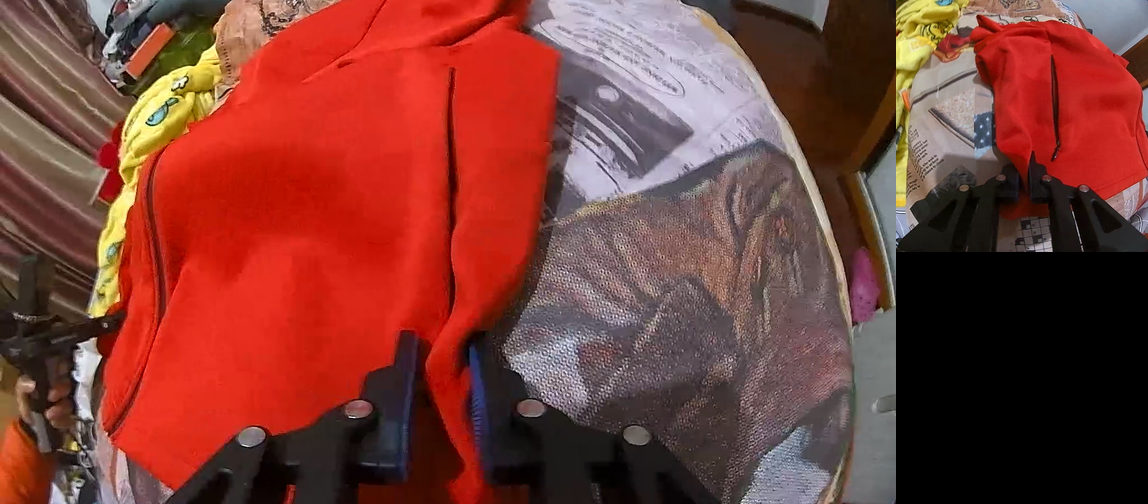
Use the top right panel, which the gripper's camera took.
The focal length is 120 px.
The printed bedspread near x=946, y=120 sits 13.7 centimeters from the camera.
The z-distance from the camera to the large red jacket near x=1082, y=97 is 14.7 centimeters.
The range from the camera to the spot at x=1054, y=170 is 12.1 centimeters.
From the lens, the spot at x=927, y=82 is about 14.0 centimeters away.
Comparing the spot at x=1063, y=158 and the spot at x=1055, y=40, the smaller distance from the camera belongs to the spot at x=1063, y=158.
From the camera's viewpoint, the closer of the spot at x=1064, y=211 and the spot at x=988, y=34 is the spot at x=1064, y=211.
